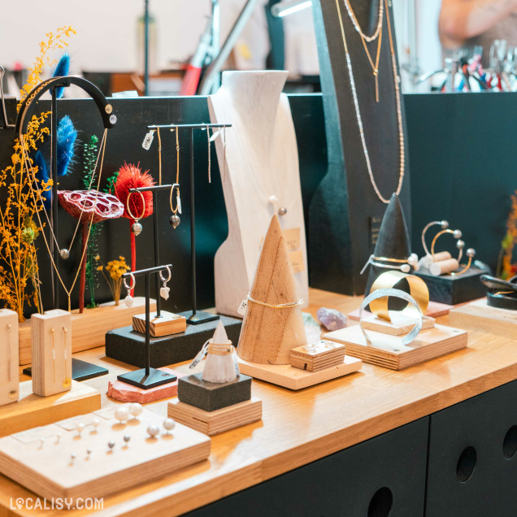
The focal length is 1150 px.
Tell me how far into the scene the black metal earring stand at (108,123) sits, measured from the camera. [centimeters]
114.9 centimeters
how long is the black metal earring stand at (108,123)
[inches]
11.9 inches
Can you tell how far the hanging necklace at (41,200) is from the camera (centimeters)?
121.0 centimeters
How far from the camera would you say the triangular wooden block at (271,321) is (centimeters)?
117.3 centimeters
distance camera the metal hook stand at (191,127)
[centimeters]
129.2 centimeters
